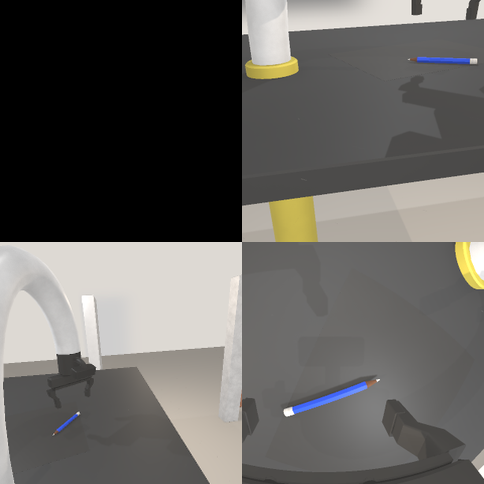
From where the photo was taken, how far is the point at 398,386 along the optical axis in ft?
0.708

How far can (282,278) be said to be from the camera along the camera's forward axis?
139 millimetres

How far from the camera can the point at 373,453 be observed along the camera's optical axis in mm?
249

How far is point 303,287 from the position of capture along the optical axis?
14.8 centimetres

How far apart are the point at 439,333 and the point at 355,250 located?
5.87 inches

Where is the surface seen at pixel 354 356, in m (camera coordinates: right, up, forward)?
(-0.010, 0.007, 0.186)

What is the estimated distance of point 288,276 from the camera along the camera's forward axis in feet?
0.459

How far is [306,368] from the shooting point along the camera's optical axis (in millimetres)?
175

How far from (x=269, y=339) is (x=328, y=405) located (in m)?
0.107

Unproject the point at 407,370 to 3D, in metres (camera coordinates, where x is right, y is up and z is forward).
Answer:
(0.058, -0.010, 0.212)

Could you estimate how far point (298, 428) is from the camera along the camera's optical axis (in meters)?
0.196

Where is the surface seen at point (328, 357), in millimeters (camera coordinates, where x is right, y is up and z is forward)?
(-37, 6, 178)

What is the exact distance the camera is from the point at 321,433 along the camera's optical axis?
20.8 centimetres

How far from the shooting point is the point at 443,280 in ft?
0.624

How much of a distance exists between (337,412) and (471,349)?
0.772 ft
